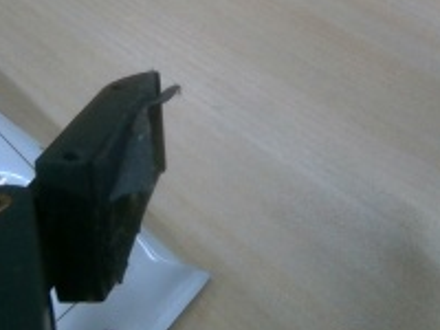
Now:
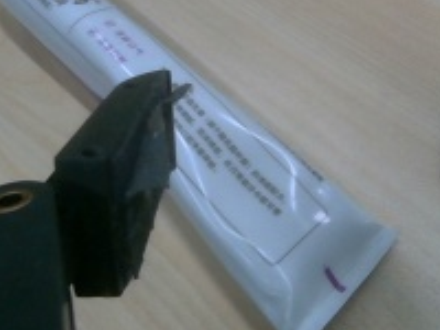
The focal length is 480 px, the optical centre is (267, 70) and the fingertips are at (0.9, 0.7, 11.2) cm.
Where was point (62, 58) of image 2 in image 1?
out of view
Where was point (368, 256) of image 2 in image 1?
[172, 305]
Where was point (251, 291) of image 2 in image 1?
out of view
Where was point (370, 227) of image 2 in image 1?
[179, 269]
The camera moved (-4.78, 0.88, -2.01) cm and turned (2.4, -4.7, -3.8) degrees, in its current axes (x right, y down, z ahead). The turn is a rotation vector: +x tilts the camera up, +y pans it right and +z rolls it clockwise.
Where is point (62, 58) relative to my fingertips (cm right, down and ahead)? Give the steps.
Same point in image 1: out of view, so can't triangulate
Depth ≈ 17.6 cm
Right of the camera = (x - centre x) * depth / focal length = (62 - 267) * 17.6 / 480 = -7.5 cm
Down from the camera = (y - centre y) * depth / focal length = (58 - 70) * 17.6 / 480 = -0.4 cm
From the fingertips = (right, down, depth) - fingertips = (-7.5, -0.4, 17.6) - (0.9, 0.7, 11.2) = (-8.4, -1.1, 6.4) cm
Is that point where the fingertips would close? no
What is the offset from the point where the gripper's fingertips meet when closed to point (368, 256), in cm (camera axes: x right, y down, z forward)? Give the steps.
Same point in image 1: (172, 305)
Lens distortion: small
With the camera's turn undone = (172, 305) rotated by (-2.4, 4.7, 3.8) degrees = (195, 321)
Parallax in x = 195 - 368 = -173 px
Pixels from centre = 195 - 267 = -72 px
Depth = (focal length * move right - pixels from centre * move ahead) / parallax = (480 * (-4.78) - (-72) * (-2.01)) / (-173) = (-2294.4 - 144.72) / (-173) = -2439.12 / (-173) = 14.1 cm
Right of the camera = (x - centre x) * depth / focal length = (368 - 267) * 14.1 / 480 = 3.0 cm
Down from the camera = (y - centre y) * depth / focal length = (256 - 70) * 14.1 / 480 = 5.5 cm
From the fingertips = (right, down, depth) - fingertips = (3.0, 5.5, 14.1) - (0.9, 0.7, 11.2) = (2.1, 4.8, 2.9) cm
Is that point where the fingertips would close? no
